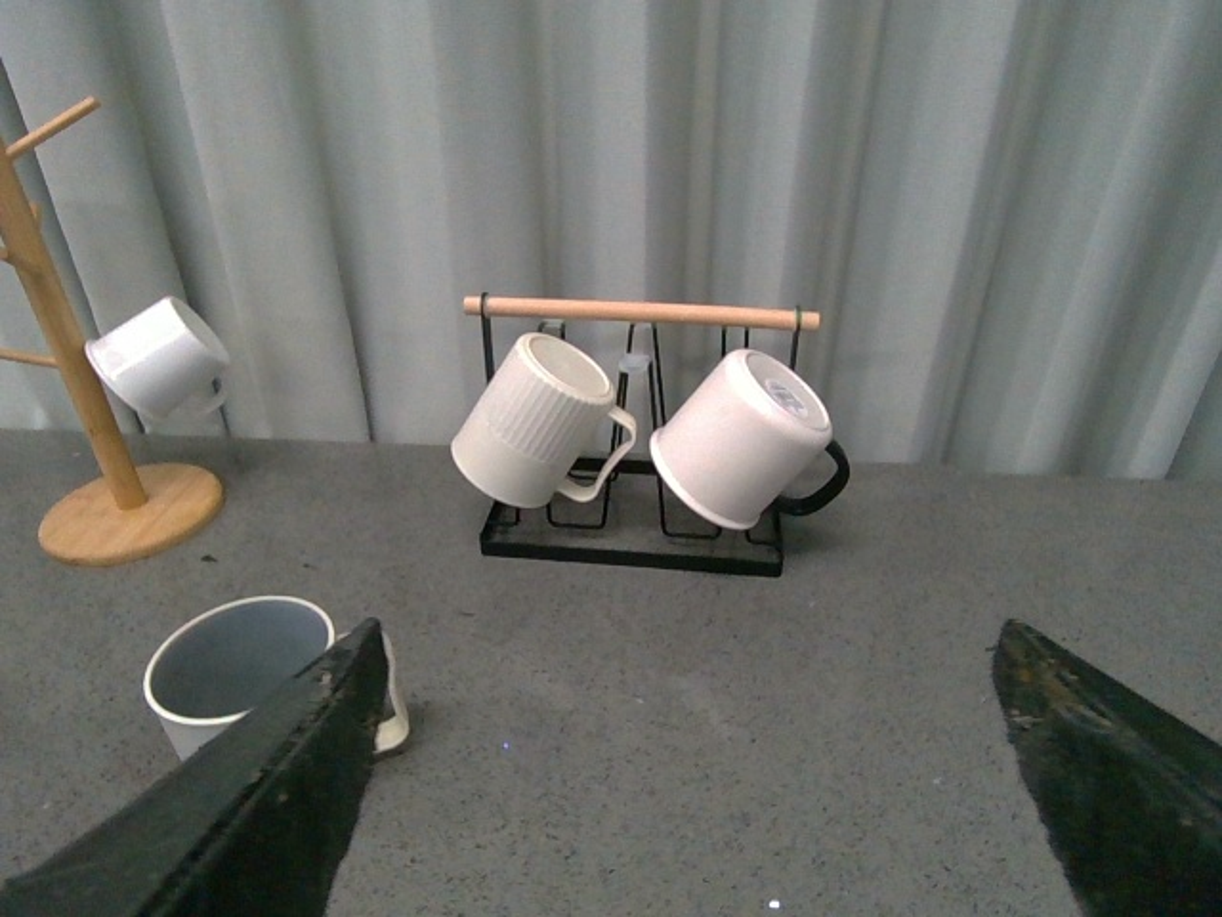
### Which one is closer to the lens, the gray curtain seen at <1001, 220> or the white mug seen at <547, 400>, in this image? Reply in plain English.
The white mug is closer.

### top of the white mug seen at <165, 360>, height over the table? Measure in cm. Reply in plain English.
Its top is 16.6 centimeters up.

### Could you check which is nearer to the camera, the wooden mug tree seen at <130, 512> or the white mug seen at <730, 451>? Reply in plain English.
The white mug sits closer.

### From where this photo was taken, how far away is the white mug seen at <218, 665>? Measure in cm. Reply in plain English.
Somewhere near 37.8 centimeters.

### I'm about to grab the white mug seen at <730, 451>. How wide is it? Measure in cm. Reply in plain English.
About 11.4 centimeters.

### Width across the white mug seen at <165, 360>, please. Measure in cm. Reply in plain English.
Around 7.8 centimeters across.

